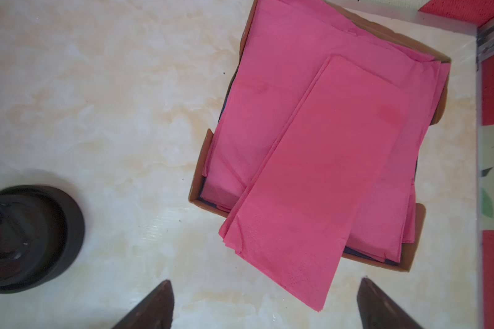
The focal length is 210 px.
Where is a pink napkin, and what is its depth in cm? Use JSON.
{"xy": [285, 230], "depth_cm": 17.1}
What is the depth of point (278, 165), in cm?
19.0
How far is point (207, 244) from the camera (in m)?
0.223
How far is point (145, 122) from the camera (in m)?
0.228
